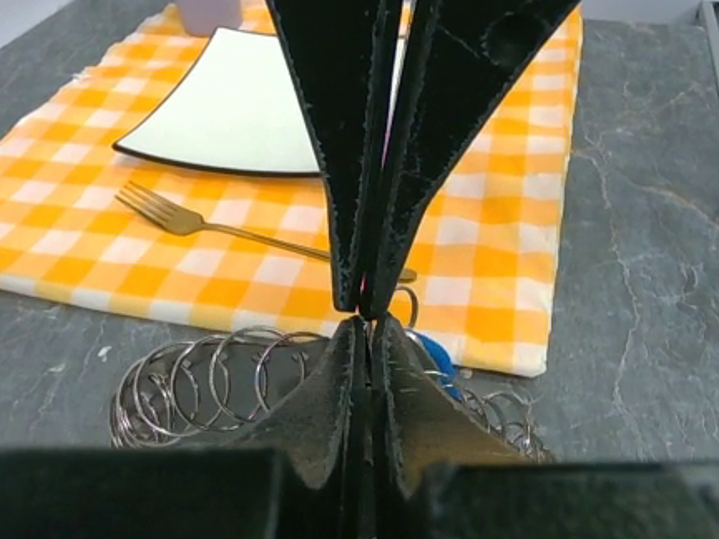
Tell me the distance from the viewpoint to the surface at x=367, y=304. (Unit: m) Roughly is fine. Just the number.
0.14
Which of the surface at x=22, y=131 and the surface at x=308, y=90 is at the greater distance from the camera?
surface at x=22, y=131
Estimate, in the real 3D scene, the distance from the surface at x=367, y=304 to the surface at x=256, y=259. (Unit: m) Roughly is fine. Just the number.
0.27
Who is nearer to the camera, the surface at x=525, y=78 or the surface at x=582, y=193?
surface at x=582, y=193
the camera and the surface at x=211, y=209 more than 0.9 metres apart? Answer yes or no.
No
